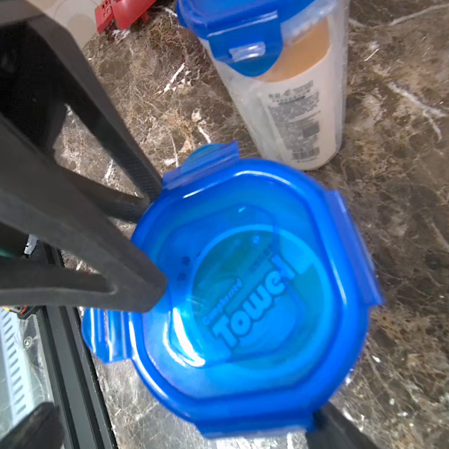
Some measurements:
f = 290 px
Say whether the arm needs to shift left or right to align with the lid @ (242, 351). right
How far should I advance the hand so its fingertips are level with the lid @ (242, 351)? 0.5 cm
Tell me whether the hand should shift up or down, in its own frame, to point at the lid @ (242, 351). up
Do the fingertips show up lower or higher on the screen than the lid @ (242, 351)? lower
